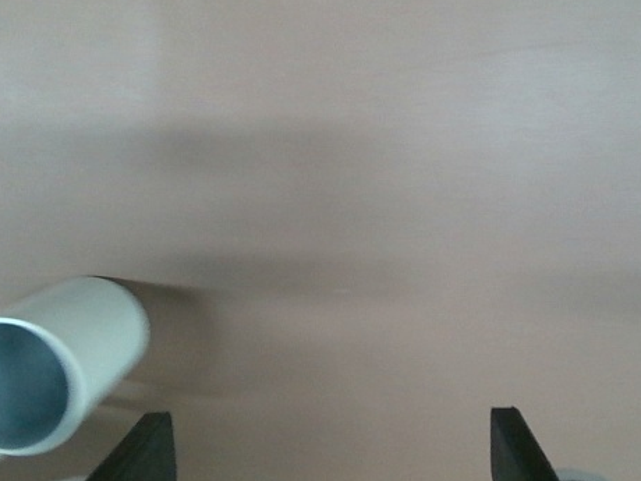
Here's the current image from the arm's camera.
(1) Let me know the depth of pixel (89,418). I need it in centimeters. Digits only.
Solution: 44.1
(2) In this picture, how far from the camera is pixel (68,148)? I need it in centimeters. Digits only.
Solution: 39.6
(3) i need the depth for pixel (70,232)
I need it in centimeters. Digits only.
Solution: 41.0
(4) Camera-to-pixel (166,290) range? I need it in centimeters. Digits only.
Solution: 41.1
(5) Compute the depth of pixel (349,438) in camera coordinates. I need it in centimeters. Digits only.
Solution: 41.9
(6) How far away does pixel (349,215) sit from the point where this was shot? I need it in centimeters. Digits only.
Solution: 38.1
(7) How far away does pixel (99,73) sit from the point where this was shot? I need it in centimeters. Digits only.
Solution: 38.1
